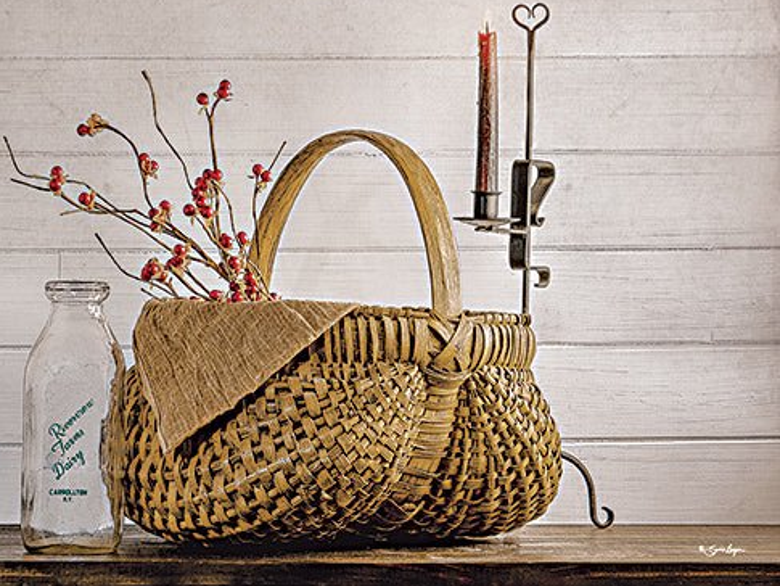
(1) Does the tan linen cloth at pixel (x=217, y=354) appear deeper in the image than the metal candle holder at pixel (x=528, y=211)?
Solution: no
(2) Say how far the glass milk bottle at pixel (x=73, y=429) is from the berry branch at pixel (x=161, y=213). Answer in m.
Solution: 0.20
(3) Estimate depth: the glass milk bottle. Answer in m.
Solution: 1.37
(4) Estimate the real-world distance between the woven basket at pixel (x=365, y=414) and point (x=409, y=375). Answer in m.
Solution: 0.05
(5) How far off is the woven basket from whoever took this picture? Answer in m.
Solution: 1.31
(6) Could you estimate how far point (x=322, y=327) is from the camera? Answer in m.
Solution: 1.32
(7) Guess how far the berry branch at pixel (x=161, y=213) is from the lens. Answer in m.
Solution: 1.41
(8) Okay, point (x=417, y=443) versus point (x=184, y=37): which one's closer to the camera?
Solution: point (x=417, y=443)
